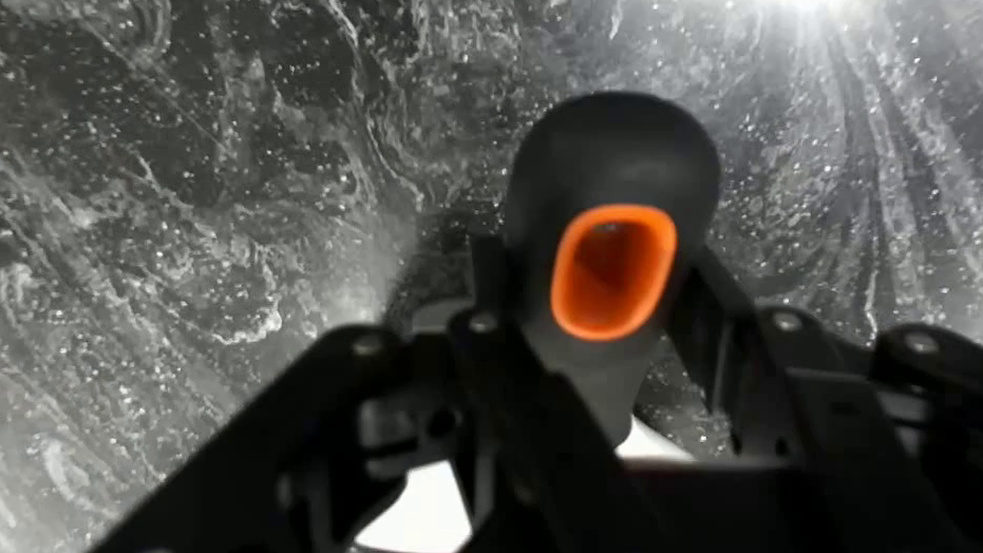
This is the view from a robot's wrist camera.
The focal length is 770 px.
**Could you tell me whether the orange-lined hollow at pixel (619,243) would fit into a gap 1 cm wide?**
No.

